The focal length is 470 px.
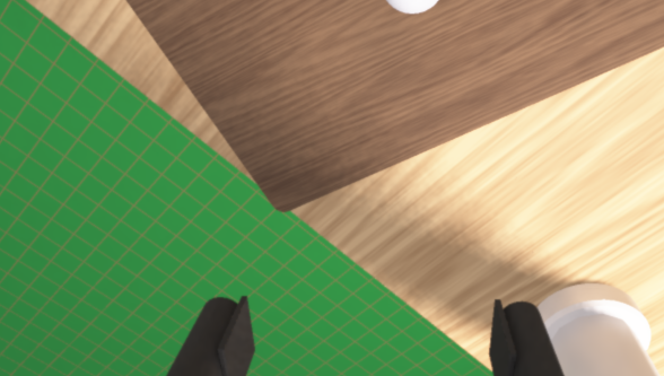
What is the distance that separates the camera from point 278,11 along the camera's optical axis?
11.31 inches

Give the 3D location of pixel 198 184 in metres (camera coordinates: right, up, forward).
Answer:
(-0.296, 0.009, 1.112)

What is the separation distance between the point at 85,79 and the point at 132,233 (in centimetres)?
37.9

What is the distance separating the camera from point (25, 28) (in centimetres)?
98.1

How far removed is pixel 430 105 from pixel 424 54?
34 mm

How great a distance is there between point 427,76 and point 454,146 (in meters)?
0.054

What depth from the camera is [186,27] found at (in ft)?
0.986

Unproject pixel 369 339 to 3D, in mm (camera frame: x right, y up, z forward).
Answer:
(105, -401, 1290)

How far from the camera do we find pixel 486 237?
1.150 feet

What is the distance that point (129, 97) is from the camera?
40.37 inches

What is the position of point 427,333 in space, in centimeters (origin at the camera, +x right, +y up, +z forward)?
(25.4, -38.2, 125.5)

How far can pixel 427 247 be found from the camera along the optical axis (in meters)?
0.362

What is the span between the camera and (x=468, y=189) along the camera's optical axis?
1.089 feet

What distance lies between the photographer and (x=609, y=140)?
0.982 feet

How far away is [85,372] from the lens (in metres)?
1.486
